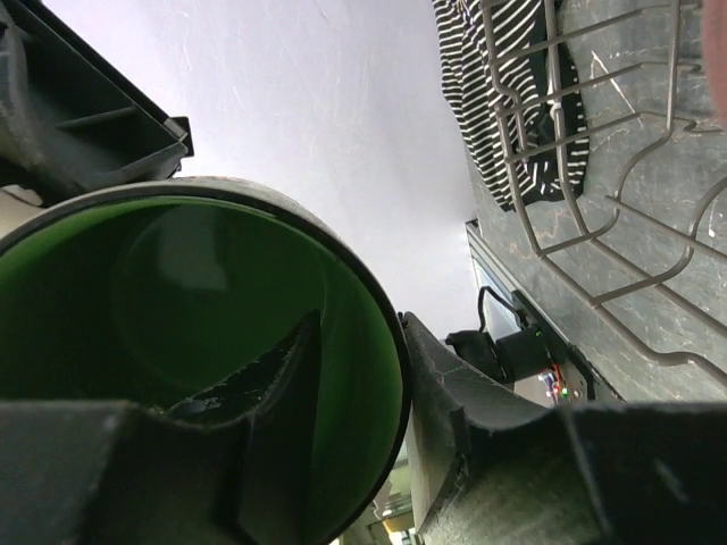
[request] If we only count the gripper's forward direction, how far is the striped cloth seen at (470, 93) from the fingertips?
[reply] approximately 39.5 cm
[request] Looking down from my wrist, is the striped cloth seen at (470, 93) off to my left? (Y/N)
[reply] N
